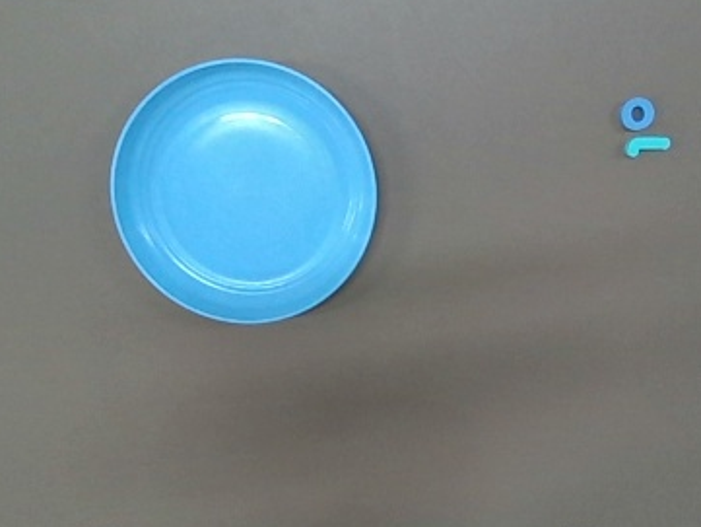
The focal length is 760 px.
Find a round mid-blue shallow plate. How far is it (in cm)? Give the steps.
Location: (241, 172)
Edge pixels: (111, 190), (375, 190)
Size in pixels = 375 - 111 = 264 px
Actual size ≈ 19.6 cm
Depth = focal length · actual size / size in pixels = 760 · 19.6 / 264 = 56.4 cm
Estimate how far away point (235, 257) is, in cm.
58.5
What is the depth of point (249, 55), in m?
0.56
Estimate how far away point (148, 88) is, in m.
0.56
